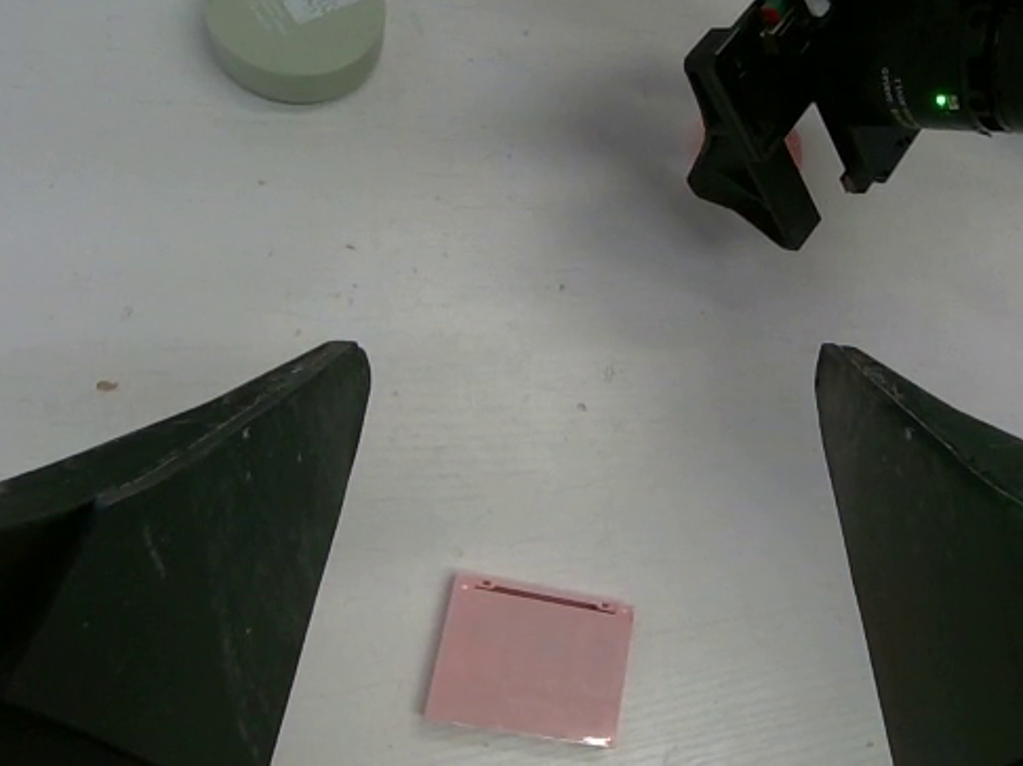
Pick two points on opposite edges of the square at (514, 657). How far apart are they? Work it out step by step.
True size ≈ 7.4 cm
Endpoints: (438, 645), (625, 676)
Size in the image = sqrt((625 - 438)^2 + (676 - 645)^2) = 190 px
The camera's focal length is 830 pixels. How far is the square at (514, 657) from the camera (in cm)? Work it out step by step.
Depth = focal length * true size / size in the image = 830 * 7.4 / 190 = 32.3 cm
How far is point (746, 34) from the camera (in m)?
0.298
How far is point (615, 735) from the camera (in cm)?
32.0
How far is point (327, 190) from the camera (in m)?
0.364
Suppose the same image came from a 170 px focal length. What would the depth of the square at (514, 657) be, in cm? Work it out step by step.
Depth = focal length * true size / size in the image = 170 * 7.4 / 190 = 6.6 cm
